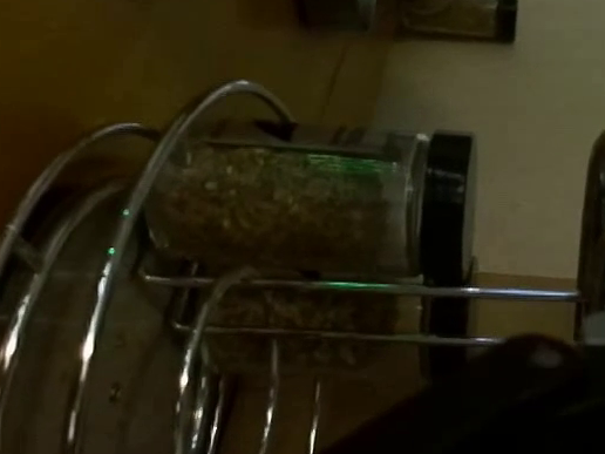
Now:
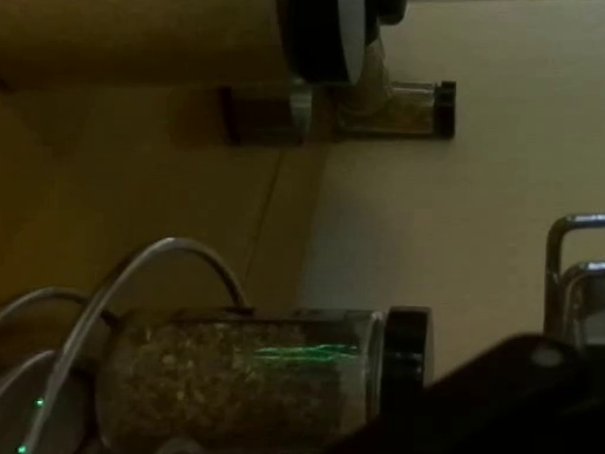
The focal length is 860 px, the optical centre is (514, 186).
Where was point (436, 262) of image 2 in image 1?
[490, 159]
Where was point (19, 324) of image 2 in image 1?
[108, 159]
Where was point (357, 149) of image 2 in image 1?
[419, 48]
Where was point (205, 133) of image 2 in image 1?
[276, 11]
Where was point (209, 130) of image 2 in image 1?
[279, 10]
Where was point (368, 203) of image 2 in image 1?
[428, 100]
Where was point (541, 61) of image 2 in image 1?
out of view
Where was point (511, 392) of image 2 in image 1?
on the gripper
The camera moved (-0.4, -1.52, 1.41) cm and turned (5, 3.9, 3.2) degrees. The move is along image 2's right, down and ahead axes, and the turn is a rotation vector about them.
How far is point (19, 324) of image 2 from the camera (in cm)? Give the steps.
In image 1: (108, 159)
Lens distortion: small
Corrected for the turn = (108, 159) rotated by (-5, -3.9, -3.2) degrees = (34, 260)
Parallax in y = 260 - 324 = -64 px
Pixels from centre = 260 - 186 = 74 px
Depth = (focal length * move down - pixels from centre * move ahead) / parallax = (860 * (-1.52) - 74 * 1.41) / (-64) = (-1307.2 - 104.34) / (-64) = -1411.54 / (-64) = 22.1 cm
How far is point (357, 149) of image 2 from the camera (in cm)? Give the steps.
In image 1: (419, 48)
Lens distortion: small
Corrected for the turn = (419, 48) rotated by (-5, -3.9, -3.2) degrees = (355, 130)
Parallax in y = 130 - 149 = -19 px
Pixels from centre = 130 - 186 = -56 px
Depth = (focal length * move down - pixels from centre * move ahead) / parallax = (860 * (-1.52) - (-56) * 1.41) / (-19) = (-1307.2 - (-78.96)) / (-19) = -1228.24 / (-19) = 64.6 cm
